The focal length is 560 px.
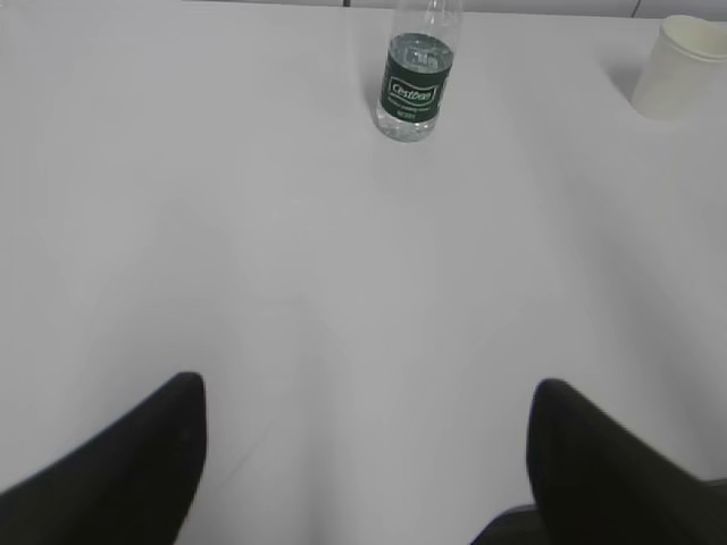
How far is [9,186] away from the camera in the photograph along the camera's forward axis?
0.437 meters

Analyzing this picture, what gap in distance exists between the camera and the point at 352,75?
1.898ft

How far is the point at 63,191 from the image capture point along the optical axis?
0.440m

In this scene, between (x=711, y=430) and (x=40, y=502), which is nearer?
(x=40, y=502)

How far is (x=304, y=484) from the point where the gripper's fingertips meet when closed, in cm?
22.6

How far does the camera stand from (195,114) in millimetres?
515

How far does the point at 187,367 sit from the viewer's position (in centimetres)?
35.8

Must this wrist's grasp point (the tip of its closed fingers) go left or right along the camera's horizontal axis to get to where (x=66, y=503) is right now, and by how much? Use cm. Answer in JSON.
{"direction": "left", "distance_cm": 4.0}

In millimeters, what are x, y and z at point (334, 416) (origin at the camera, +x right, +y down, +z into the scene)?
(-18, 101, 347)

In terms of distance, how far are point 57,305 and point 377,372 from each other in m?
0.218

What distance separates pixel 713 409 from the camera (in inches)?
14.84

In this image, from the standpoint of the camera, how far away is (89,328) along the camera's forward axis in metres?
0.368

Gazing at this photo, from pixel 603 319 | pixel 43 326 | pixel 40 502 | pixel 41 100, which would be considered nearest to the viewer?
pixel 40 502

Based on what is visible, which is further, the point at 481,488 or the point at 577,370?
the point at 577,370

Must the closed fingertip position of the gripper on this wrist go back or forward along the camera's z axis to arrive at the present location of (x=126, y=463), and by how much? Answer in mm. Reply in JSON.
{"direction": "back", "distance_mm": 38}

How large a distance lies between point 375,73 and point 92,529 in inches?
22.15

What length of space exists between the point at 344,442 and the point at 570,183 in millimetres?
316

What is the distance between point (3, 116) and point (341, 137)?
0.291m

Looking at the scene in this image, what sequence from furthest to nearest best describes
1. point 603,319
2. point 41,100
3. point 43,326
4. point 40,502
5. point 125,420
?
point 41,100
point 603,319
point 43,326
point 125,420
point 40,502

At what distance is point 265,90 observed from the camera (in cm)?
54.8

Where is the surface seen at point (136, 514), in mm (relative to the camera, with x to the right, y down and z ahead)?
(-35, 40, 87)

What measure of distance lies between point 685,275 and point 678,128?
0.203 metres

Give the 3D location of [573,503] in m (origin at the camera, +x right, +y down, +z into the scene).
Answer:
(0.037, 0.044, 0.100)

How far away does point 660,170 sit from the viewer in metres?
0.532

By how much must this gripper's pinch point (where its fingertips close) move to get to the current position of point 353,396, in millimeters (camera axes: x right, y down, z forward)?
(-8, 59, 236)

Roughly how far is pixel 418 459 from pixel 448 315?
10.8 cm

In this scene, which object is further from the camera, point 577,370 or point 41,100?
point 41,100
